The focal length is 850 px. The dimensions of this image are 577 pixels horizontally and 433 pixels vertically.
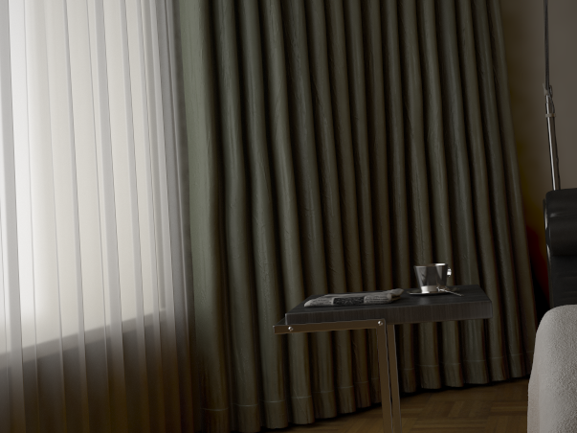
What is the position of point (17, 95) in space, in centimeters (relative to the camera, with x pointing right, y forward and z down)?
(-68, 218, -31)

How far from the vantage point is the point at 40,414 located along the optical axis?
2234 millimetres

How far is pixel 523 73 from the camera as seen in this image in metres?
3.89

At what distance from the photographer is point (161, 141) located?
287 cm

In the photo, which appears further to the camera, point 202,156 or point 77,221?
point 202,156

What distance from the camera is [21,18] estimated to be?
2193mm

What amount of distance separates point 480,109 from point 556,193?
0.83m

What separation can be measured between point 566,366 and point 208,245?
165 cm

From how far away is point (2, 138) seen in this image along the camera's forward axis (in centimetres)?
209

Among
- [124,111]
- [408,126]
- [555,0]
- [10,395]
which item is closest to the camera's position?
[10,395]

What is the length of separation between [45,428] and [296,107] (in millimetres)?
1495

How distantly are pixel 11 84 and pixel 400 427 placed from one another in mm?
1480

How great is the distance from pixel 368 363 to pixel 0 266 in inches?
67.9

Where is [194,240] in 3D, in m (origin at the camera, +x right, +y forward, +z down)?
(-0.33, 3.07, 0.08)

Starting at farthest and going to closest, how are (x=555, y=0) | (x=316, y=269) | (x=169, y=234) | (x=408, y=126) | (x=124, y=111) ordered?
1. (x=555, y=0)
2. (x=408, y=126)
3. (x=316, y=269)
4. (x=169, y=234)
5. (x=124, y=111)

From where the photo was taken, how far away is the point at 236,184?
307 centimetres

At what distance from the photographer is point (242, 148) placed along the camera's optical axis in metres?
3.08

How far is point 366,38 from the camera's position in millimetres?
3428

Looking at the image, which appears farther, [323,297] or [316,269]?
[316,269]

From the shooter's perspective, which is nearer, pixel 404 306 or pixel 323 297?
pixel 404 306

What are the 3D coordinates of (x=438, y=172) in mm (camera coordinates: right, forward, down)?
(635, 3531, -184)

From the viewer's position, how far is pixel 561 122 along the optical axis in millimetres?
3841

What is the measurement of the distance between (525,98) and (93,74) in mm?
2182
